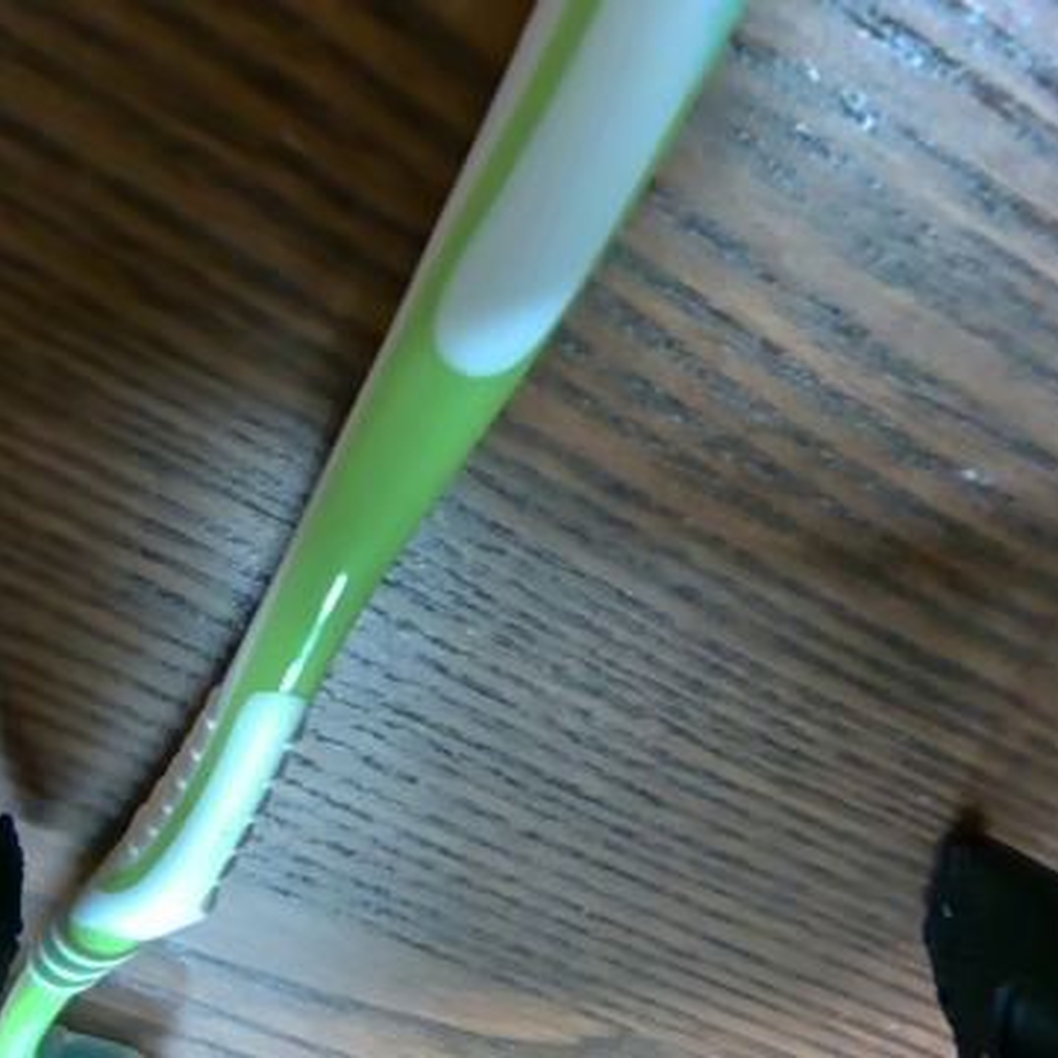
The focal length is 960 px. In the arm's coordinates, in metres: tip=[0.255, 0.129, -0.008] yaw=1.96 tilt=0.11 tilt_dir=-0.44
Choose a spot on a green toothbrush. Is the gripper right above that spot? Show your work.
Green toothbrush: at (615, 57)
Spot straight below the gripper: (463, 846)
Gap right in the picture ≈ 0.008 m
Gap up in the picture ≈ 0.073 m
Picture right, in the arm's axes = (cos(yaw), sin(yaw)) = (cos(1.96), sin(1.96)) = (-0.379, 0.925)
Picture up, in the arm's axes = (-sin(yaw), cos(yaw)) = (-0.925, -0.379)
Move = gap right * picture right + gap up * picture up = 0.008 * (-0.379, 0.925) + 0.073 * (-0.925, -0.379) = (-0.071, -0.020) m
New position = tip + move = (0.255, 0.129) + (-0.071, -0.020) = (0.184, 0.109) m
Length of the move = sqrt((-0.071)^2 + (-0.020)^2) = 0.074 m
Lined up (within 0.02 m)? 0.074 >= 0.02, so no
